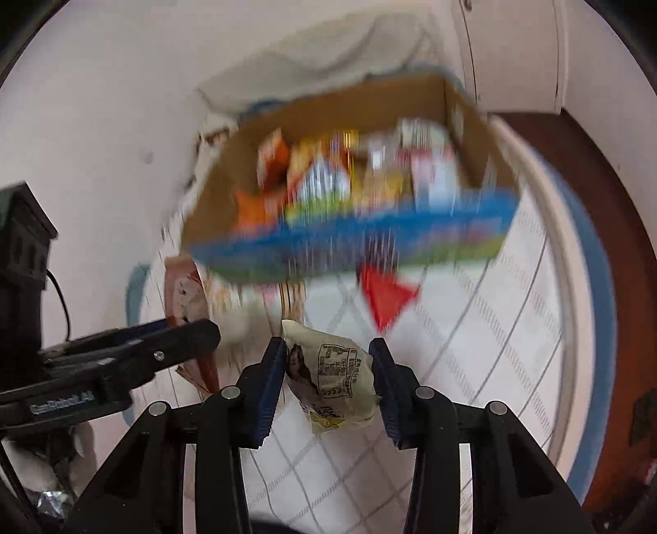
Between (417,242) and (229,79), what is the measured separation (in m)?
1.677

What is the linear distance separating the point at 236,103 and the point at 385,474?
6.050 feet

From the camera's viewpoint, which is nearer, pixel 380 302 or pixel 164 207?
pixel 380 302

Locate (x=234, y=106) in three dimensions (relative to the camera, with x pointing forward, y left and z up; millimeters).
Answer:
(1311, 621, 1126)

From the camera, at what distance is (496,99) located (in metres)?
1.073

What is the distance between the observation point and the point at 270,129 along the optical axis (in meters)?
0.362

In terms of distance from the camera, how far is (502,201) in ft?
0.500

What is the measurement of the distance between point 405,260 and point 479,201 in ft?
0.339

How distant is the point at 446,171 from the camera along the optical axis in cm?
27.4

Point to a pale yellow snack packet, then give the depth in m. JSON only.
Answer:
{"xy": [332, 378], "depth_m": 0.101}

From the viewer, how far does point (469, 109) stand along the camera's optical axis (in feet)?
0.677

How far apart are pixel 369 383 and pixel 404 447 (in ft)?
0.125

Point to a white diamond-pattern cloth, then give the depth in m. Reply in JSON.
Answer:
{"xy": [492, 328], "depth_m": 0.206}

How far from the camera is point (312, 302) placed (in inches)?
11.63

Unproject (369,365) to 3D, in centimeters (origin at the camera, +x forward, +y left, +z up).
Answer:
(10.3, -1.8, -3.8)

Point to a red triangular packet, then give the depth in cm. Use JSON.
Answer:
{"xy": [384, 295], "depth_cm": 25.9}

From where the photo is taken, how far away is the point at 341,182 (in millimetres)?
318

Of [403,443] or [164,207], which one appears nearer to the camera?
[403,443]

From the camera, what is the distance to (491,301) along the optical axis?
0.216 m

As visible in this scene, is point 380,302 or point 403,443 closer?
point 403,443
